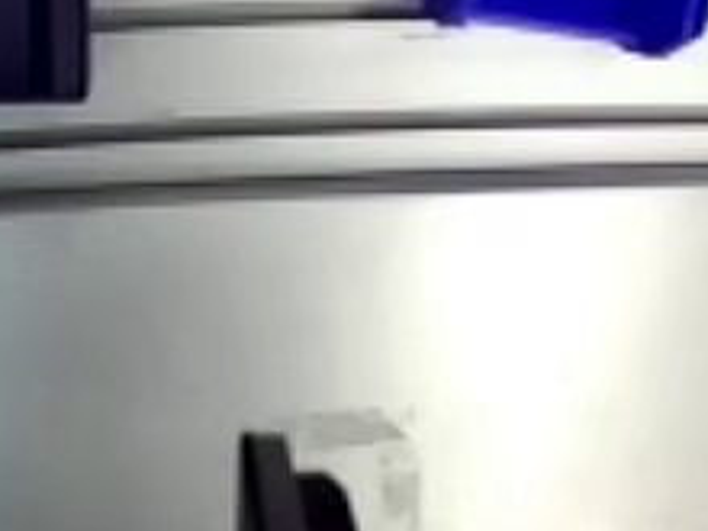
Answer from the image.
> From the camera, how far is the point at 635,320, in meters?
0.591 m
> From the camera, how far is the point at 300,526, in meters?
0.138 m
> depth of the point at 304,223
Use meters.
0.544 m
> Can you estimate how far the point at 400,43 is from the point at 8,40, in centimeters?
16.7 cm
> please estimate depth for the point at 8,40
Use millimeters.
494 mm
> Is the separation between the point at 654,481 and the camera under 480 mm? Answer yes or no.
no
